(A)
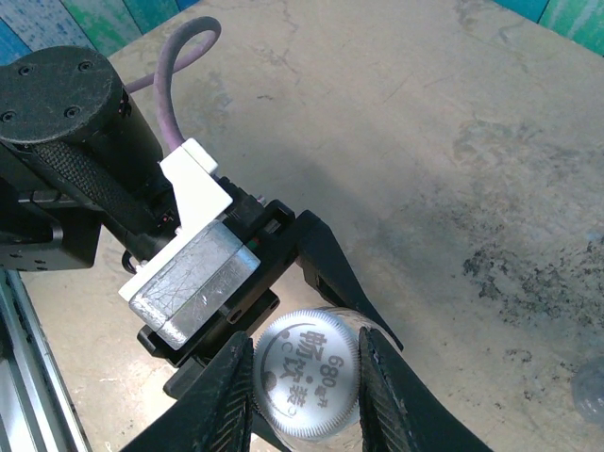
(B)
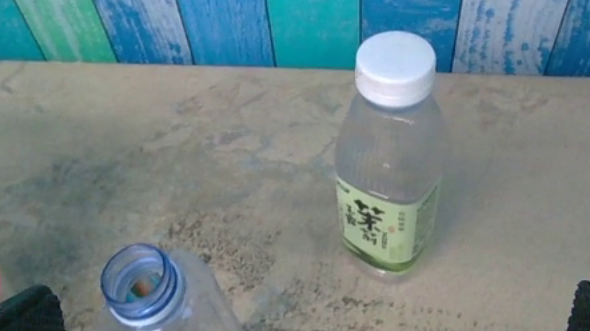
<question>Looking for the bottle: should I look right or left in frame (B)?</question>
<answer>left</answer>
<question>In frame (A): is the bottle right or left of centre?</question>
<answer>right</answer>
